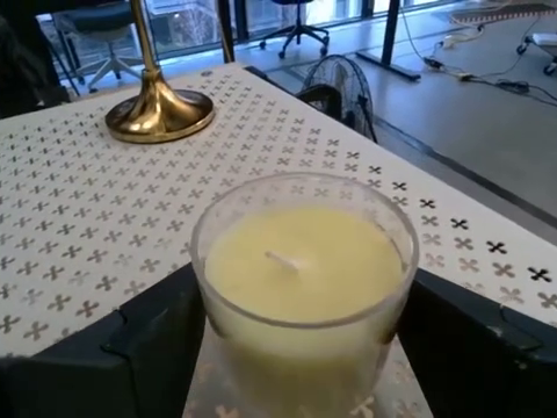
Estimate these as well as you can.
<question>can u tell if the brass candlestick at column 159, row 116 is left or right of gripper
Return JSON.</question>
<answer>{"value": "left"}</answer>
